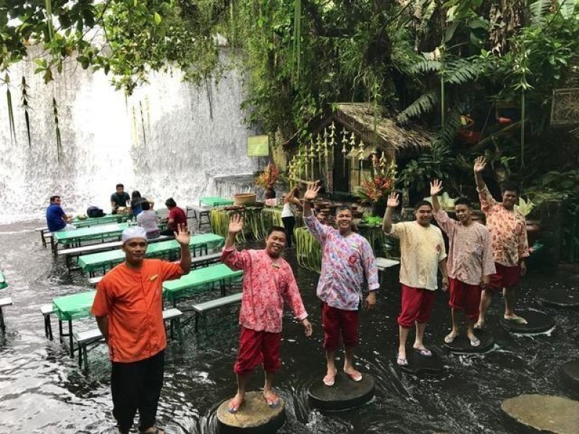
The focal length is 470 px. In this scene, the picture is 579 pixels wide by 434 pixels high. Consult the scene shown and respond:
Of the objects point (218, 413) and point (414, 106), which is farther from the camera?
point (414, 106)

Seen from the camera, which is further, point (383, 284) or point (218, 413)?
point (383, 284)

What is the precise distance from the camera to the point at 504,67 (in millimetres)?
10547

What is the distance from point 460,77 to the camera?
10945 millimetres

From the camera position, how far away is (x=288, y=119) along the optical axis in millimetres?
17844

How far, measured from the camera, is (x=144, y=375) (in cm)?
385

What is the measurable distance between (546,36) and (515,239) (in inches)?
231

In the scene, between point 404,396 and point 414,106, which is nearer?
point 404,396

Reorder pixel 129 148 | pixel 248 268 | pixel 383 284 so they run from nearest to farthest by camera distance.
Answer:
pixel 248 268
pixel 383 284
pixel 129 148

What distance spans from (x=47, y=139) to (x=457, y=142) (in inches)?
575

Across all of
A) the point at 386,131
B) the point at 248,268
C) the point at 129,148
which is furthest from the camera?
the point at 129,148

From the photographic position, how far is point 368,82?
39.2 feet

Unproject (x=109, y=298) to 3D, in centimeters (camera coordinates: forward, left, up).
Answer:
(367, 139, -63)

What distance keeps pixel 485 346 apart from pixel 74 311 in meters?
4.88

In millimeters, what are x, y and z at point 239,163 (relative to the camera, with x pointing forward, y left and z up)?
(21938, 2297, 2465)

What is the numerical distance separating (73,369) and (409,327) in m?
3.88

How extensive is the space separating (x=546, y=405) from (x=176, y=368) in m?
3.85

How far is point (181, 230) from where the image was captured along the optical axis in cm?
397

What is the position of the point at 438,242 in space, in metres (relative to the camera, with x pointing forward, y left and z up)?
(5.19, -1.64, -0.28)

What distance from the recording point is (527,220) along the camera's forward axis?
28.3 feet

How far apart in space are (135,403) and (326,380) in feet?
6.20

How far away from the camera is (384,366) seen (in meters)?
5.36

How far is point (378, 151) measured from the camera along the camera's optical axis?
10.5m
